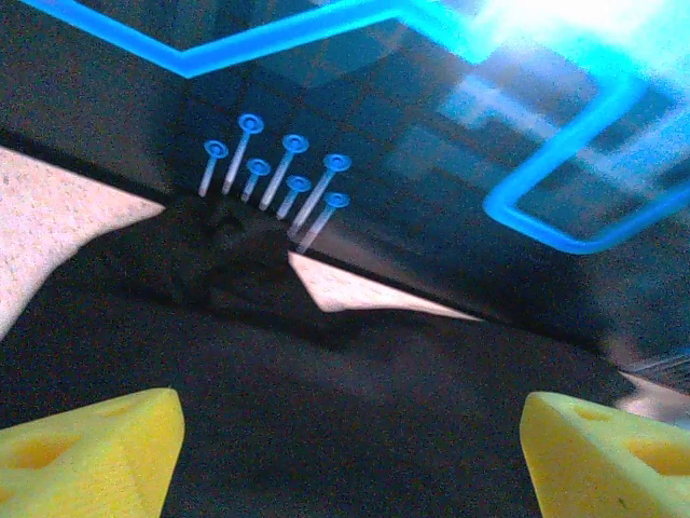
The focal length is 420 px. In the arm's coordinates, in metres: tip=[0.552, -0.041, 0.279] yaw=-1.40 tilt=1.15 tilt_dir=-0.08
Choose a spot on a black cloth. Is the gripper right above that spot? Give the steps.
Black cloth: at (382, 412)
Going straight down, the gripper lands at: (170, 500)
Offset right in the picture ~ 0.166 m
Offset up in the picture ~ 0.079 m
Picture right, in the arm's axes = (cos(yaw), sin(yaw)) = (cos(-1.40), sin(-1.40)) = (0.170, -0.985)
Picture up, in the arm's axes = (-sin(yaw), cos(yaw)) = (0.985, 0.170)
Move = offset right * picture right + offset up * picture up = 0.166 * (0.170, -0.985) + 0.079 * (0.985, 0.170) = (0.106, -0.150) m
Goal = tip + move = (0.552, -0.041) + (0.106, -0.150) = (0.658, -0.191) m
Distance to move = sqrt(0.106**2 + (-0.150)**2) = 0.184 m
Lined up (within 0.02 m)? 0.184 >= 0.02, so no
